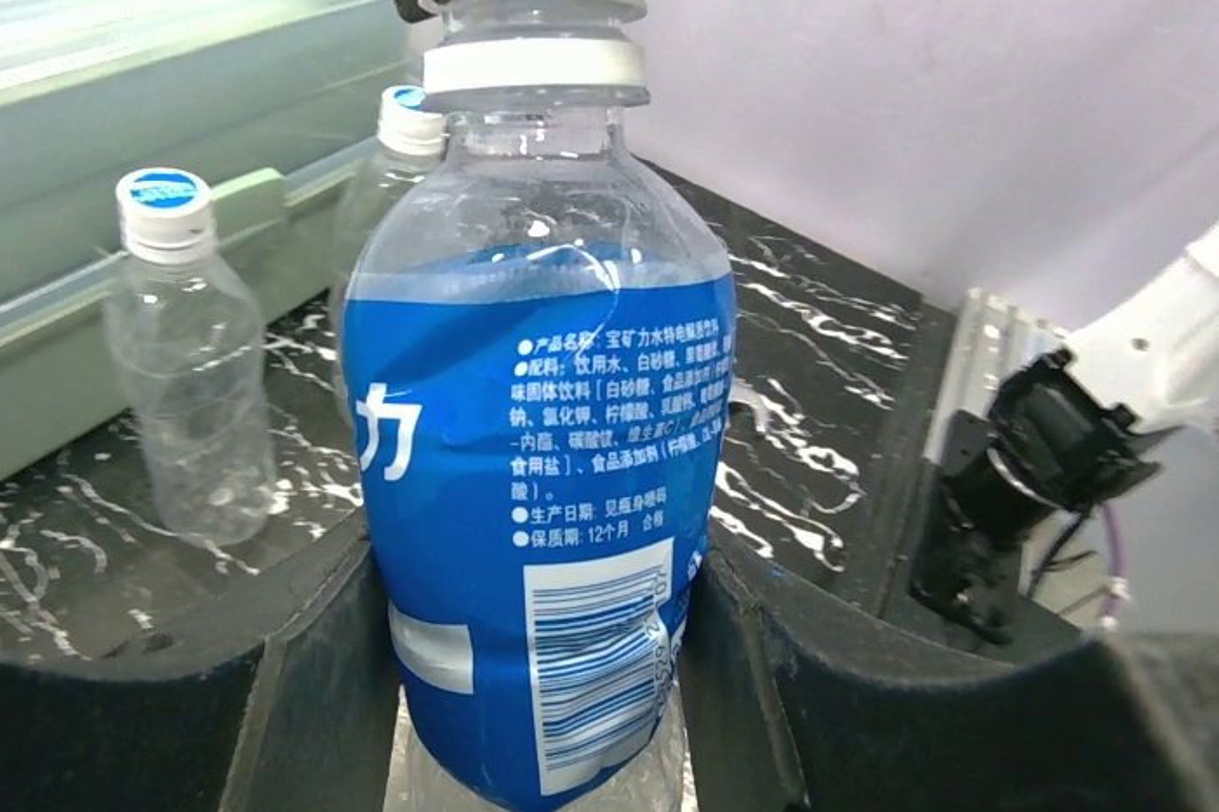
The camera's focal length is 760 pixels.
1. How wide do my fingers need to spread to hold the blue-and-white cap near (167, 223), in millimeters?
approximately 31 millimeters
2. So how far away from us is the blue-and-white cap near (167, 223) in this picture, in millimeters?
approximately 266 millimeters
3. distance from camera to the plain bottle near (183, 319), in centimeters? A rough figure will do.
approximately 29 centimeters
